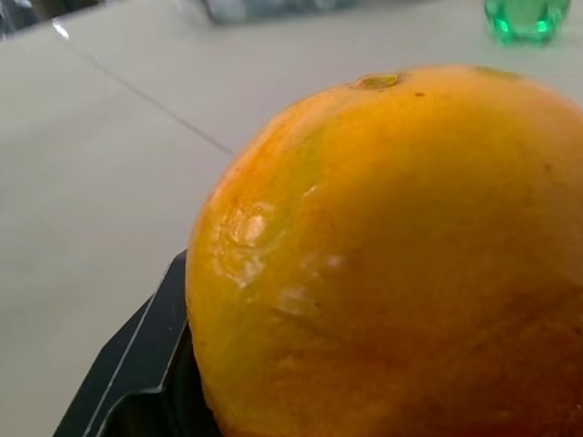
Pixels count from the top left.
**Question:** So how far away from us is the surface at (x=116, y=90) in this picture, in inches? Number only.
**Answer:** 16.9

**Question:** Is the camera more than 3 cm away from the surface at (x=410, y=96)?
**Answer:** Yep.

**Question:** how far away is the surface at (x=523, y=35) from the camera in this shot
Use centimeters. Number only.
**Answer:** 37.0

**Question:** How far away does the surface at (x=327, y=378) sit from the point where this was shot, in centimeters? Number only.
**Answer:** 5.3

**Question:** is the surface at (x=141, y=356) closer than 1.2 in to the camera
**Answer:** Nope.

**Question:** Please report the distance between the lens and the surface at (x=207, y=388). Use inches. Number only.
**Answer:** 2.4

